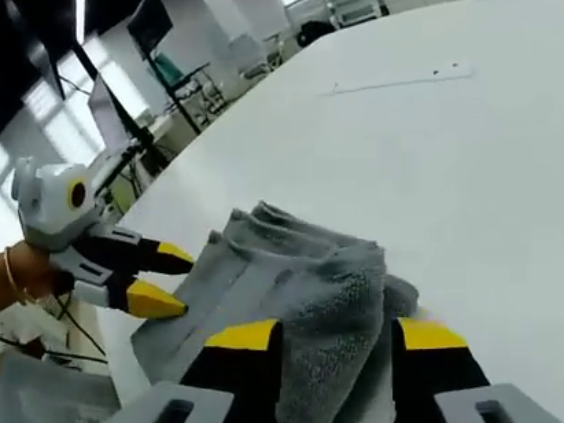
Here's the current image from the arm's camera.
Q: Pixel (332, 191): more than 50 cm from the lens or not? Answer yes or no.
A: No.
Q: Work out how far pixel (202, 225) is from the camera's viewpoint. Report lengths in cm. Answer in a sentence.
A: In camera coordinates, pixel (202, 225) has a depth of 40.7 cm.
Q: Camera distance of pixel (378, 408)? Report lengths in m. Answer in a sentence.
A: Pixel (378, 408) lies at roughly 0.133 m from the camera.
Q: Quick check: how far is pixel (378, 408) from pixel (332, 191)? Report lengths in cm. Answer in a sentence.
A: The distance of pixel (378, 408) from pixel (332, 191) is about 21.0 cm.
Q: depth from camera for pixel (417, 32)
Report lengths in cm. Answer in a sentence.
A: From the lens, pixel (417, 32) is about 52.2 cm away.
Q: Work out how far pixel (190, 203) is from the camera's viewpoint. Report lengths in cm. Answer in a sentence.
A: The z-distance from the camera to pixel (190, 203) is 49.3 cm.
